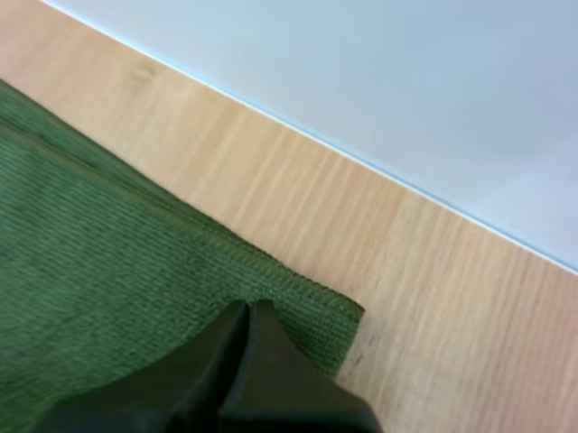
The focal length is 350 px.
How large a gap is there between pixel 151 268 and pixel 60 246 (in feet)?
0.11

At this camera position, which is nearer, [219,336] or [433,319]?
[219,336]

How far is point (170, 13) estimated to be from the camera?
15.4cm

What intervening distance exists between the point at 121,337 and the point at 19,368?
0.107 feet

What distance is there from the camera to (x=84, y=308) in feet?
0.39

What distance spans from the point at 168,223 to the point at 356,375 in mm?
88

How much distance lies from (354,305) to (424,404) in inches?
1.67

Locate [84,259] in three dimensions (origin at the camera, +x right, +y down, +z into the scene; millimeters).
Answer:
(-74, 14, 123)

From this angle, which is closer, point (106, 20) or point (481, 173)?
point (481, 173)

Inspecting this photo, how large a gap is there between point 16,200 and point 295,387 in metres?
0.13

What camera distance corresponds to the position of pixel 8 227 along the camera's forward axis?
124 mm

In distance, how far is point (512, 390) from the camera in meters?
0.13

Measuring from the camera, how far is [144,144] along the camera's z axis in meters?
0.15

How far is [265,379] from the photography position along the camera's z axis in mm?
64

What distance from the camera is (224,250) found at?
0.13 metres

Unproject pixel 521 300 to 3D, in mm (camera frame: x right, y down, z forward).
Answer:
(89, 32, 136)

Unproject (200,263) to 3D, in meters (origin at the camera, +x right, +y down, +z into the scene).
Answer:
(-0.033, 0.016, 0.125)

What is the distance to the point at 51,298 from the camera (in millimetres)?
119

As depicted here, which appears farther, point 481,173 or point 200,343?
point 481,173

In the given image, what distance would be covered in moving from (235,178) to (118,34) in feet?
0.29

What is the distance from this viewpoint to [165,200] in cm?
13.9

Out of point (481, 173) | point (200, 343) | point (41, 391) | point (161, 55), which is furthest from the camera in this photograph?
point (161, 55)

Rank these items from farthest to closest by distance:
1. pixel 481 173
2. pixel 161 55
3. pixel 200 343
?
pixel 161 55
pixel 481 173
pixel 200 343
